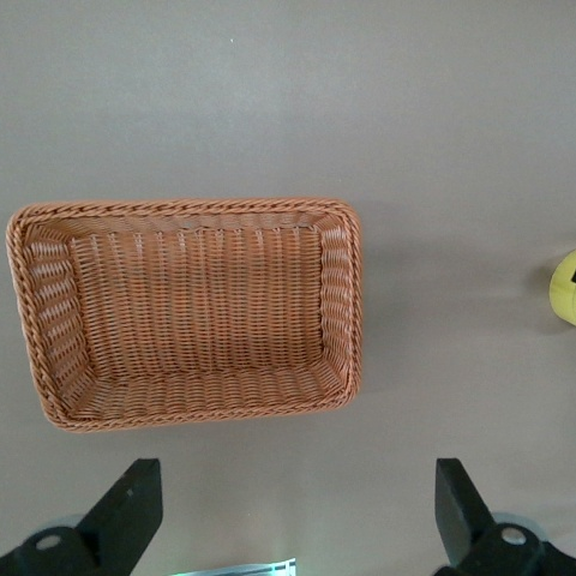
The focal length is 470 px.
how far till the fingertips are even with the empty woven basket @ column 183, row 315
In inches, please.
14.8 inches forward.

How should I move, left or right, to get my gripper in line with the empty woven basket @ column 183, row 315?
Left for the empty woven basket @ column 183, row 315.

